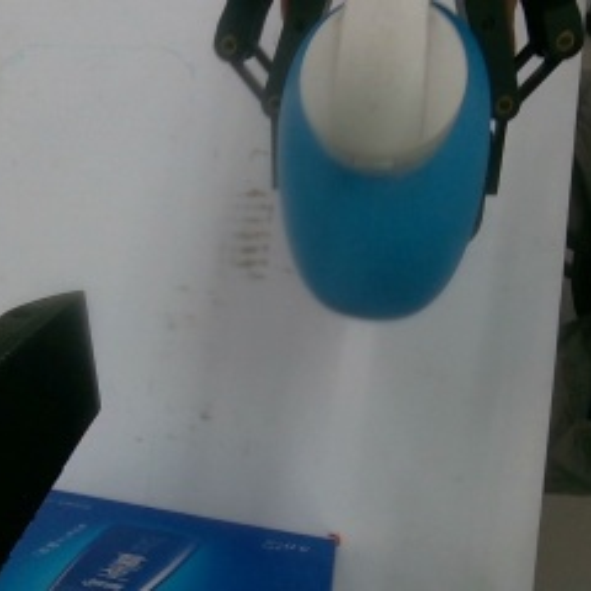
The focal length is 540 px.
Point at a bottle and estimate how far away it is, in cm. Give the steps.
Position in the image: (385, 235)
Endpoints: (279, 160), (488, 160)
Apparent size = 488 - 279 = 209 px
Actual size ~ 5.2 cm
Depth = focal length * actual size / apparent size = 540 * 5.2 / 209 = 13.4 cm
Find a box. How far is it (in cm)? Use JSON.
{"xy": [171, 555], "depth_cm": 34.7}
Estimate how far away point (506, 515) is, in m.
0.392
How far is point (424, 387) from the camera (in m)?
0.405
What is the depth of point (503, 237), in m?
0.406
